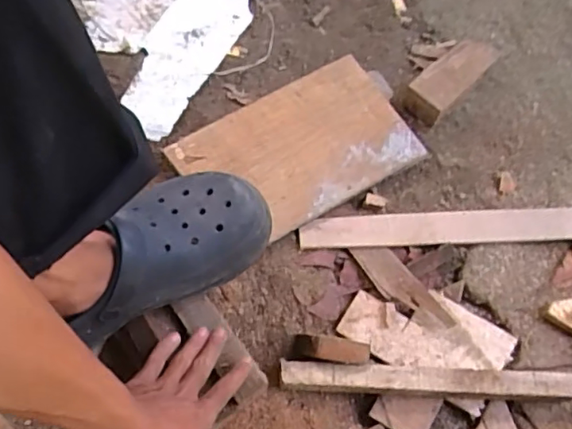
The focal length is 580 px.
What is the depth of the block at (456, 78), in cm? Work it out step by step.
Edge pixels: (484, 42), (412, 114)
Physical size ≈ 12.6 cm
Size in the image = √((484 - 412)² + (114 - 42)²) = 102 px
Distance = focal length · physical size / size in the image = 580 · 12.6 / 102 = 71.6 cm
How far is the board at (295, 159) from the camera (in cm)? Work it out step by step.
Edge pixels: (177, 173), (364, 68)
Physical size ≈ 25.8 cm
Size in the image = √((364 - 177)² + (173 - 68)²) = 214 px
Distance = focal length · physical size / size in the image = 580 · 25.8 / 214 = 69.9 cm
